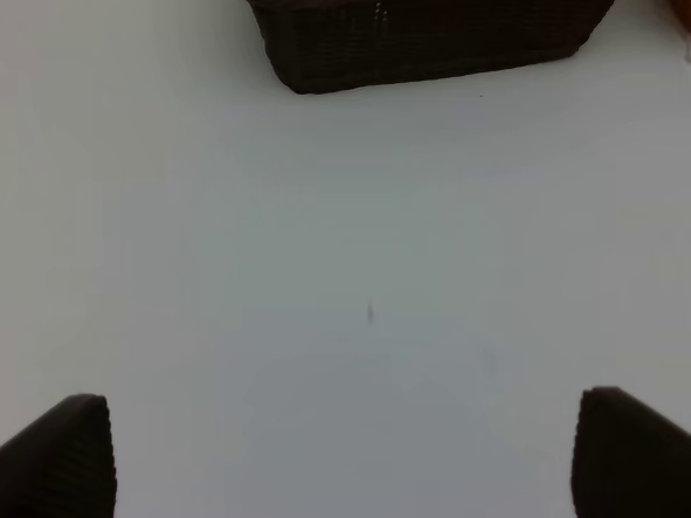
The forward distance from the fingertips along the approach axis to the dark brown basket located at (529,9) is 10.9 in.
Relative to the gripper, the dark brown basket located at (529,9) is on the right.
